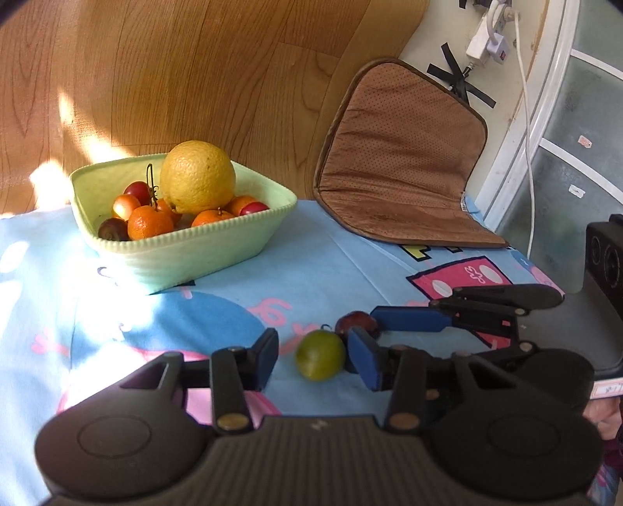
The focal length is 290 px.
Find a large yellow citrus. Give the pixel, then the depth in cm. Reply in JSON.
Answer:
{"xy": [197, 177], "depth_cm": 19.5}

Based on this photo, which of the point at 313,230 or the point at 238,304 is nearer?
the point at 238,304

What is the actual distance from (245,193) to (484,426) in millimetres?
274

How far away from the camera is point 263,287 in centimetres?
21.8

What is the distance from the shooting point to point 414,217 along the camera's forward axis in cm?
41.9

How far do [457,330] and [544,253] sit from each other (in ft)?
1.706

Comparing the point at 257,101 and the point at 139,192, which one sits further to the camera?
the point at 257,101

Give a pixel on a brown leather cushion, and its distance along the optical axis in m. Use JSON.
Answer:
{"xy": [401, 156], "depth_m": 0.445}

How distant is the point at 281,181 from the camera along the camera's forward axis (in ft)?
1.275

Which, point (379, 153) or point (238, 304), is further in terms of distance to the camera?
point (379, 153)

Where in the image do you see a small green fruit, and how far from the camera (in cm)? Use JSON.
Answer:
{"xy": [320, 354], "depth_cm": 15.3}

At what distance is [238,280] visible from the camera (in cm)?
21.6

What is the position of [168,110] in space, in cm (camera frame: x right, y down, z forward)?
(-17.3, -18.0, 26.6)

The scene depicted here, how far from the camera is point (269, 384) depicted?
15.2 cm

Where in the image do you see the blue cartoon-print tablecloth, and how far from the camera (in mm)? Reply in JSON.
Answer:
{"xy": [331, 265], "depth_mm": 267}

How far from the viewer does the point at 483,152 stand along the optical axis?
56.1 cm

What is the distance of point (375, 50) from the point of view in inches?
12.03

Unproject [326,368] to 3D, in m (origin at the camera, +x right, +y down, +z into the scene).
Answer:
(0.004, 0.055, 0.153)

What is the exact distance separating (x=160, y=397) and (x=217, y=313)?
0.120 m

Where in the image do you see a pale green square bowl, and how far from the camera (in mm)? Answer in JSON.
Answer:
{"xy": [249, 230], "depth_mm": 200}

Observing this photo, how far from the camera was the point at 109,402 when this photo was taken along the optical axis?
0.185 feet

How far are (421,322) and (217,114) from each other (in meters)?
0.312
